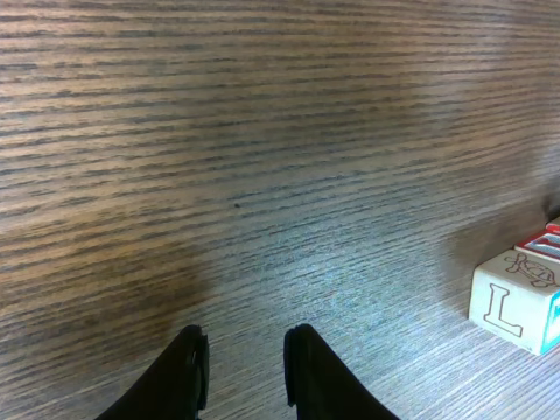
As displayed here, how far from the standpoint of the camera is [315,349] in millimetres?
78

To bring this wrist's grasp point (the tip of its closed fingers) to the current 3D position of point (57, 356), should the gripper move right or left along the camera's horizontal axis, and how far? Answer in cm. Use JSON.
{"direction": "left", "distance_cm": 4.4}

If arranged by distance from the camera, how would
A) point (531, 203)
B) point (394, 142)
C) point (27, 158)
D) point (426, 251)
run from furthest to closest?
point (531, 203) > point (426, 251) > point (394, 142) > point (27, 158)

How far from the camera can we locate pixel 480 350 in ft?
0.669

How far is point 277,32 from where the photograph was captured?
0.312 feet

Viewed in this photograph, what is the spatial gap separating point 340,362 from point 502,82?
0.135 metres

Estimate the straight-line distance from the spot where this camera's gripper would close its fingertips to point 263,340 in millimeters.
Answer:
25

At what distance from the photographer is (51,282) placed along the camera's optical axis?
8.0 cm

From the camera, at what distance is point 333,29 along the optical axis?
0.104m

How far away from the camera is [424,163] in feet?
0.458

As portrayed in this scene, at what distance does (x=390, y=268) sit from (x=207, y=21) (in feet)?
0.344

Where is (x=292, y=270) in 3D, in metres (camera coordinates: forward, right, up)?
(0.117, 0.004, -0.019)

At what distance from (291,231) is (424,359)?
0.349ft

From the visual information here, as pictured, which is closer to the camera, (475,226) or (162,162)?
(162,162)

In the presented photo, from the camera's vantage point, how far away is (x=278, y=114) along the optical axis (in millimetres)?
101

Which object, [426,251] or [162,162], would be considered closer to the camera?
[162,162]

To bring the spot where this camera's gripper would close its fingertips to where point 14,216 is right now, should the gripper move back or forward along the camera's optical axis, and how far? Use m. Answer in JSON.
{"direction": "back", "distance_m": 0.022}

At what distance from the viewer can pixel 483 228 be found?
0.173 meters

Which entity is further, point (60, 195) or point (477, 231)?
point (477, 231)

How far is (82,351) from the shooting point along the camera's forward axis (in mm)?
87

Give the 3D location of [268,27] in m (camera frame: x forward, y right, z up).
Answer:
(0.094, -0.003, 0.045)

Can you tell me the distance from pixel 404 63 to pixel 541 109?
0.306ft

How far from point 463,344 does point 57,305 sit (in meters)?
0.184

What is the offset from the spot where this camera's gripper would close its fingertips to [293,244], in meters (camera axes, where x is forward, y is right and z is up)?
(0.020, 0.012, 0.024)

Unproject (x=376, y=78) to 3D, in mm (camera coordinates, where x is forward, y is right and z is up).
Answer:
(117, 29, 40)

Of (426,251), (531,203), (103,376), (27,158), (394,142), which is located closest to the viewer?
(27,158)

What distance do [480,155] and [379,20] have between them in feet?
0.250
